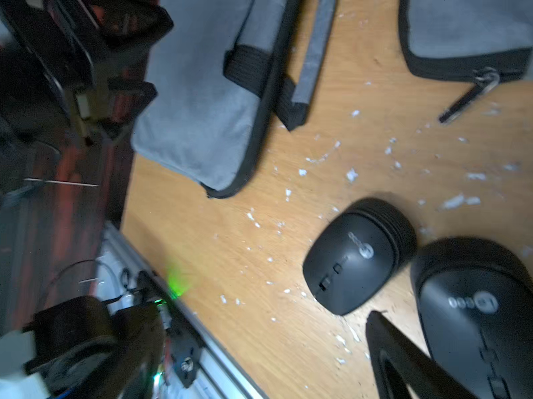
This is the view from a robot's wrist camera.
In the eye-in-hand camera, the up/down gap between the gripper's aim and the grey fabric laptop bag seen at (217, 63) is 4.1 in up.
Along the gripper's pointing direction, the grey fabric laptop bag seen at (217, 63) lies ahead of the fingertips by 9.6 in.
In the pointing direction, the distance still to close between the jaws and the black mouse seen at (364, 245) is 2.6 in.
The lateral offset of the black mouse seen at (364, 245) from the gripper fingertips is 3.0 in to the right.
